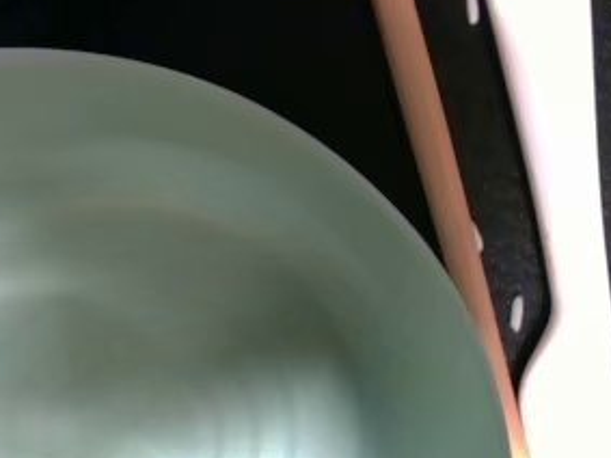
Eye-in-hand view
Prompt: Is the surface at (469, 195) farther from the camera than the surface at (96, 210)? Answer yes or no.
Response: yes

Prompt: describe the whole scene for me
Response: A close-up of a glossy, pale green round bowl that fills the left and bottom of the view. To its right are a thin, light-brown stick and a smooth white object with a curved edge, partly cut off by the frame. They're against a dark surface with a few small white marks.

Prompt: Find the depth of the white spoon at (553, 154).
Response: 14cm

Prompt: How far do you reckon the white spoon at (553, 154) is from the surface at (96, 210)?
Response: 8cm

Prompt: What's the length of the vector from the surface at (609, 46) to the mint-white bowl at (93, 372)?
Response: 12cm

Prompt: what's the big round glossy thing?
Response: It looks like a bowl.

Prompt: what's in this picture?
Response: A close view of a green bowl next to a thin brown stick and a smooth white object, on a dark surface with white marks.

